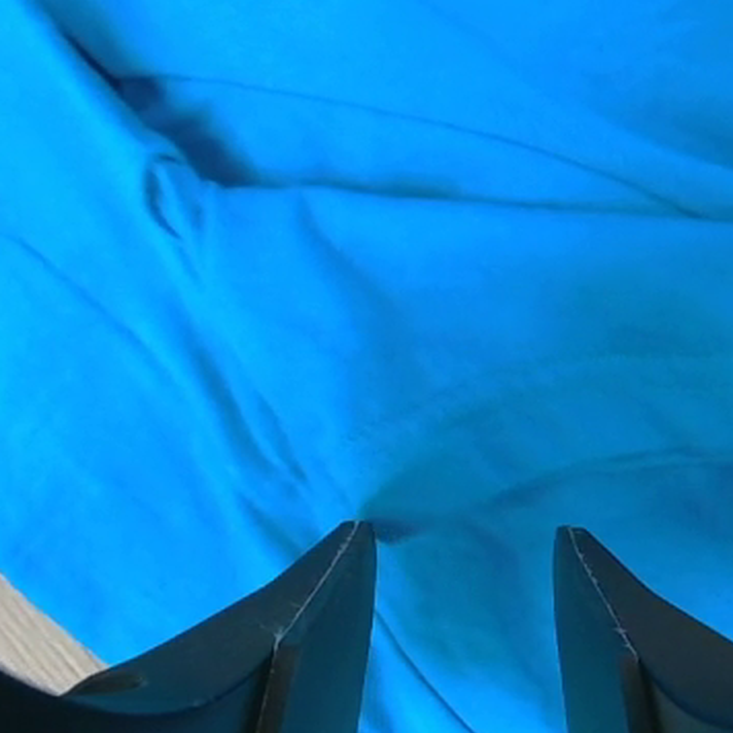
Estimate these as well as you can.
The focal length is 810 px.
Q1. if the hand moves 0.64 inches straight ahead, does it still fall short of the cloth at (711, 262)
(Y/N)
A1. Y.

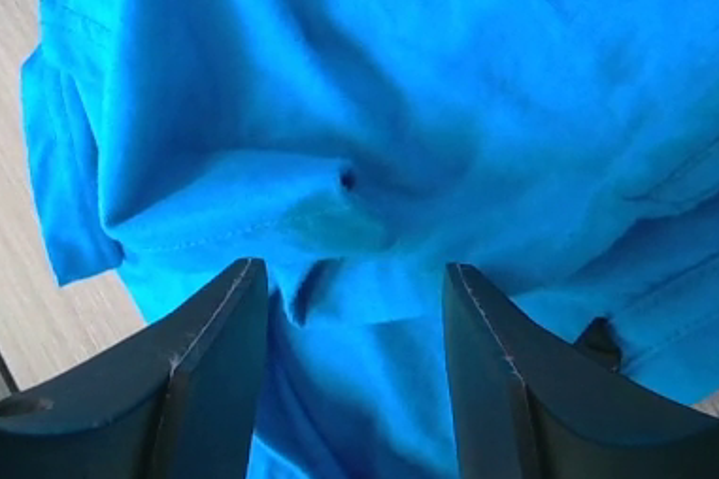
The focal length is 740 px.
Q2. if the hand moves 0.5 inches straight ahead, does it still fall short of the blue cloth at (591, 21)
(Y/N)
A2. Y.

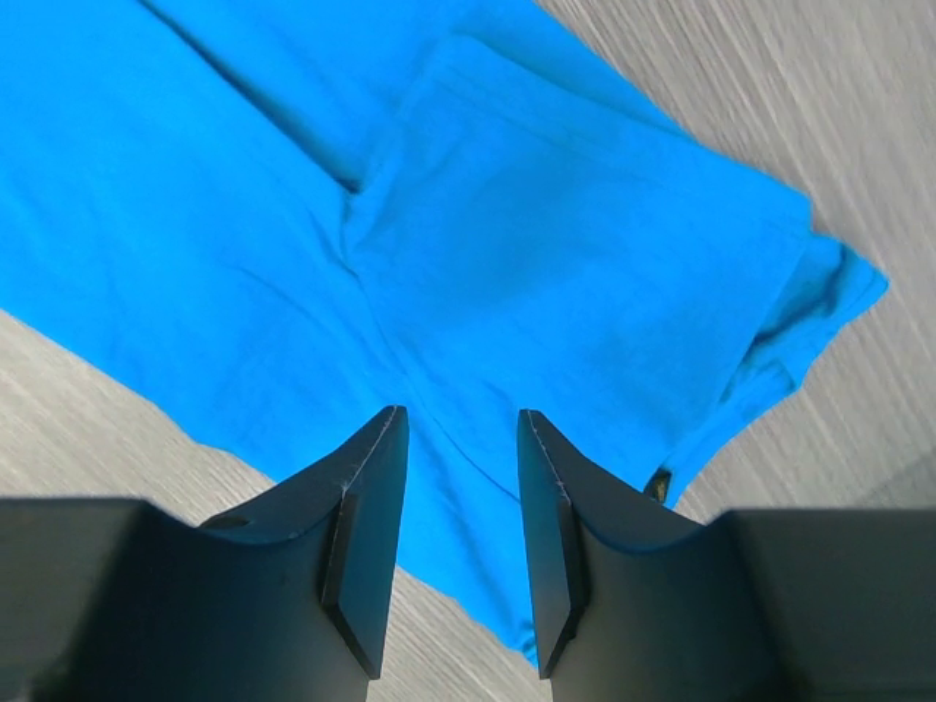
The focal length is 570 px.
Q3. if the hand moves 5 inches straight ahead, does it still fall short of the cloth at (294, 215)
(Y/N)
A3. N.

